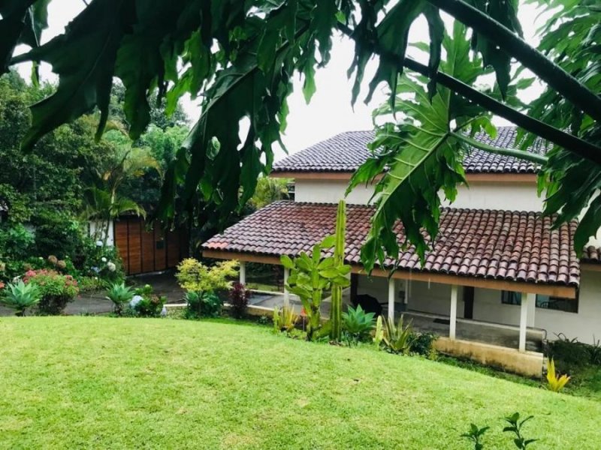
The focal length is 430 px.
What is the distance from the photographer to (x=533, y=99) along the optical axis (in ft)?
7.88

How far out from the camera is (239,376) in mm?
5711

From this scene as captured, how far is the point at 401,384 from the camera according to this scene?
5785mm

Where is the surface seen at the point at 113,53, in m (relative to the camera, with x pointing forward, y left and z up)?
(0.72, 0.31, 0.29)

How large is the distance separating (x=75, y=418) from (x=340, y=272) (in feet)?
15.3

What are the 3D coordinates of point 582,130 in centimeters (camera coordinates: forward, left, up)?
(240, -157, 53)

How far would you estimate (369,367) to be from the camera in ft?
21.0

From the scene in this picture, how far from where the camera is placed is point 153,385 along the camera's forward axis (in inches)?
209

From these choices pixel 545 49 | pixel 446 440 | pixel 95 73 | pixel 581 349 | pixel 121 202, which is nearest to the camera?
pixel 95 73

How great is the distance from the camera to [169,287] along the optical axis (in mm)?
15555

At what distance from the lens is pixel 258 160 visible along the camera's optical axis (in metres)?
1.28

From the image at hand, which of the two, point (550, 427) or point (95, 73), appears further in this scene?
point (550, 427)

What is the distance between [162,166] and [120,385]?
12796 mm

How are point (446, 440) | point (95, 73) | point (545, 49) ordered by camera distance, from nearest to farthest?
point (95, 73) → point (545, 49) → point (446, 440)

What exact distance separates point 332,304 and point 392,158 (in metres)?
5.74

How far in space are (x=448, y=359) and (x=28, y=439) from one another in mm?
6725

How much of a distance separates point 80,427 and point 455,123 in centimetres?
441

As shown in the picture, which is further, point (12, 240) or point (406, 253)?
point (12, 240)

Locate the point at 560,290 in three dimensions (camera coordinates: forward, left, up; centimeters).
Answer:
(741, -449, -113)

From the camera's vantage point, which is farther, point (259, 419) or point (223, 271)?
point (223, 271)

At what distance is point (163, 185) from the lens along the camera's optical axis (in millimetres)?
1121

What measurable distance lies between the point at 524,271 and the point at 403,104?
6336 millimetres

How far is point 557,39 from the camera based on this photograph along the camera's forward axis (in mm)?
2281
